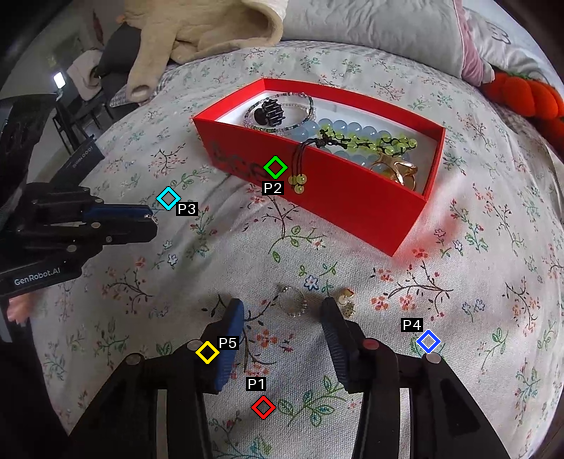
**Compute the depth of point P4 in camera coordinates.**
The depth is 4 in.

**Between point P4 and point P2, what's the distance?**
It's about 6 in.

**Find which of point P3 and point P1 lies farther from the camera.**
I'd go with point P3.

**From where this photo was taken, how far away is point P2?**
That's 5 in.

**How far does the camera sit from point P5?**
The depth is 3 in.

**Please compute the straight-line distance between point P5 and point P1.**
My estimate is 2 in.

